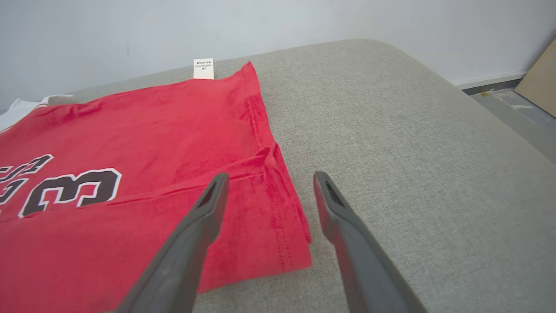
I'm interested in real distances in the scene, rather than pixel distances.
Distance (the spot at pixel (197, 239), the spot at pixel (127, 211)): 125 millimeters
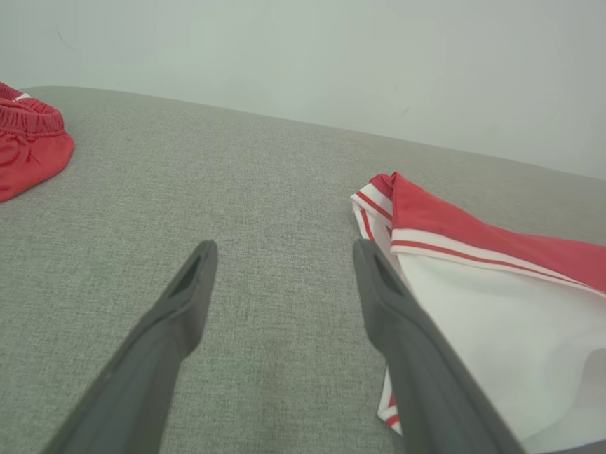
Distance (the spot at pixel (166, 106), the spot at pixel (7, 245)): 261 millimeters
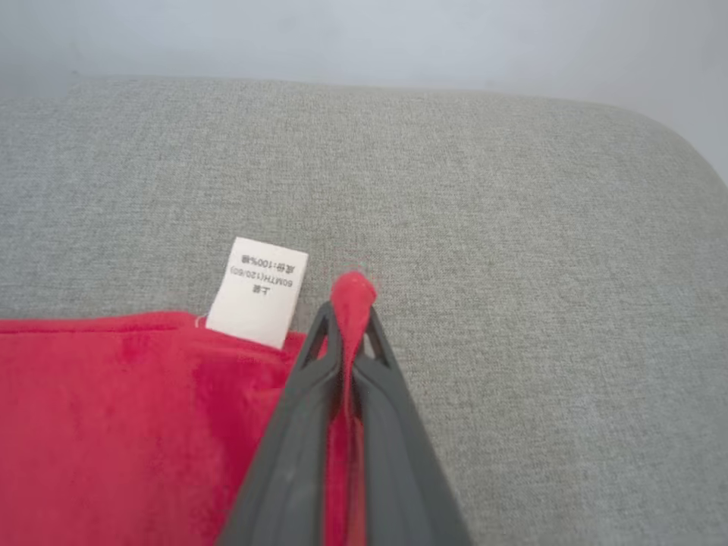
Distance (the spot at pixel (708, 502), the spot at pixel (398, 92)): 253 millimeters
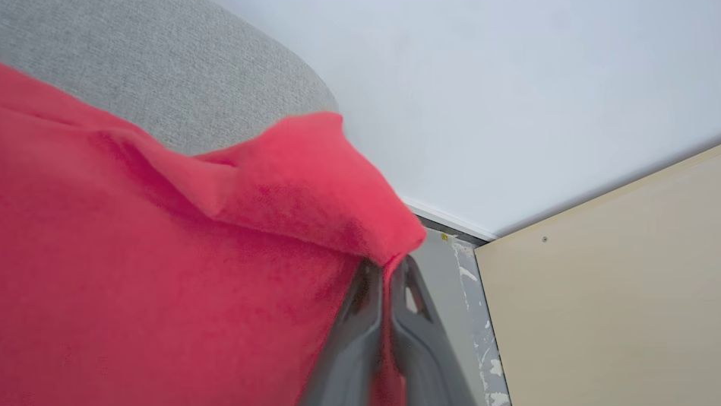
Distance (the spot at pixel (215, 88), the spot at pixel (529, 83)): 453 millimeters
